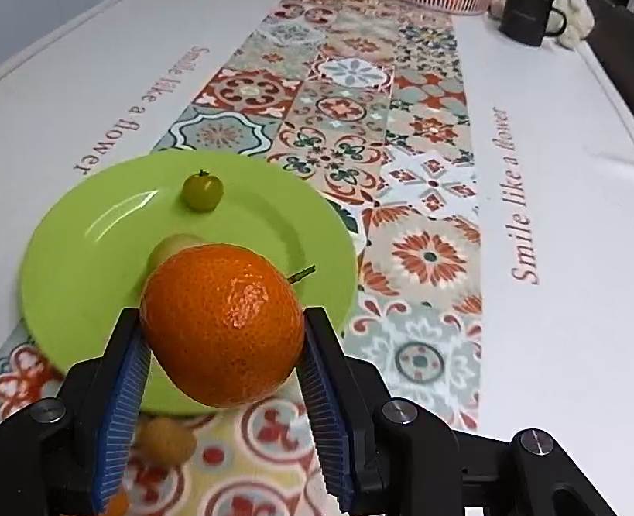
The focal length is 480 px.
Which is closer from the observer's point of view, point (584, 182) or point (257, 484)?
point (257, 484)

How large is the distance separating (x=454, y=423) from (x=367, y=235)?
0.509 ft

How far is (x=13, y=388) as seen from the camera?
232 mm

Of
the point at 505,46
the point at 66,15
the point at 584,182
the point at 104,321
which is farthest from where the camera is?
the point at 66,15

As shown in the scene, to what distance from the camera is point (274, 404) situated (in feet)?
0.851

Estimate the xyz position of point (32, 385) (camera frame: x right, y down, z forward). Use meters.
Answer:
(-0.161, 0.081, 0.237)

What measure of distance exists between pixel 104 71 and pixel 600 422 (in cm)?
59.1

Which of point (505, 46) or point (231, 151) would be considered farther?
point (505, 46)

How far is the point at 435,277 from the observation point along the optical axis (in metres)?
0.338

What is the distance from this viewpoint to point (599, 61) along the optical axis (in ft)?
2.381

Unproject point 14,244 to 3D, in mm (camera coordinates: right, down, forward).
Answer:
(-222, -5, 303)

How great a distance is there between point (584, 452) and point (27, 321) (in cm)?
35.4

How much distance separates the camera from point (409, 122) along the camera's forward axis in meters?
0.476

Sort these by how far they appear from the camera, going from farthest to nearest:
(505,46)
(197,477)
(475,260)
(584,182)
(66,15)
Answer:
(66,15) > (505,46) > (584,182) > (475,260) > (197,477)

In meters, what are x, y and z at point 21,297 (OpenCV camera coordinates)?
(-0.178, 0.029, 0.252)

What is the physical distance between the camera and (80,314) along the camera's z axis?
0.870ft

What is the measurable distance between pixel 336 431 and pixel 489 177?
15.71 inches

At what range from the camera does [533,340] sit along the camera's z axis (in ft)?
1.019

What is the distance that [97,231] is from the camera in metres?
0.312

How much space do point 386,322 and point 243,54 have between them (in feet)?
1.300

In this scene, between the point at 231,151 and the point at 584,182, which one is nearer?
the point at 231,151

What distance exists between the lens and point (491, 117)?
1.680 ft

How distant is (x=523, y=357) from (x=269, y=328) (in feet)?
0.849
